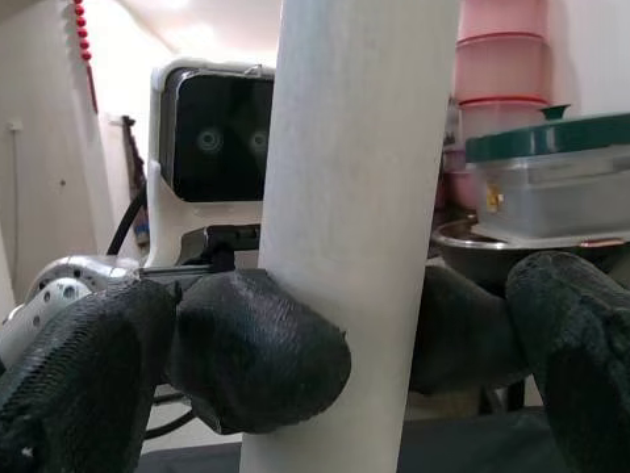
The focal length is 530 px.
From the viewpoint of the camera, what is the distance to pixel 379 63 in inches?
3.31

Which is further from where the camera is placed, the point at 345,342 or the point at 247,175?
the point at 247,175

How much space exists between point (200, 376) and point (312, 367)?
0.076ft

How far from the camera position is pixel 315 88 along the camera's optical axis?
0.087 meters

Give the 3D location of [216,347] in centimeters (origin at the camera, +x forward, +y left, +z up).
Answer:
(8.7, 1.6, -1.8)

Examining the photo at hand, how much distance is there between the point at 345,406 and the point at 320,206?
35mm

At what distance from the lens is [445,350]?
0.101m

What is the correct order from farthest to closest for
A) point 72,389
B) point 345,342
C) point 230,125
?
point 230,125, point 345,342, point 72,389

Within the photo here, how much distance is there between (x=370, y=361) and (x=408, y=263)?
18 mm

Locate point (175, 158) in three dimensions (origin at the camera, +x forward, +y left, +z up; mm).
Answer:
(162, 43, 24)

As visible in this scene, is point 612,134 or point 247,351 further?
point 612,134

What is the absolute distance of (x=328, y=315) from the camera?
0.298 feet

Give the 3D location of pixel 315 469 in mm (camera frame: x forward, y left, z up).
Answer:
(95, 0, -42)

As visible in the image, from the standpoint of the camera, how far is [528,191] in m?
0.856

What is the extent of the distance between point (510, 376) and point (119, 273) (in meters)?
0.176

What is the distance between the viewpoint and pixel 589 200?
0.851m

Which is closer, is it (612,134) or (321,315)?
(321,315)

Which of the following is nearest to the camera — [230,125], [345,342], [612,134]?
[345,342]

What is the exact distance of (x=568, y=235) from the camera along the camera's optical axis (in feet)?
2.813

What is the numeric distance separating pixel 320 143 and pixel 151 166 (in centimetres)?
10.1

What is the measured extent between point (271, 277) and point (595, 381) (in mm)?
52

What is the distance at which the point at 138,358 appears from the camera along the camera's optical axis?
75 mm

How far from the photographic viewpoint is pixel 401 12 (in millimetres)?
83
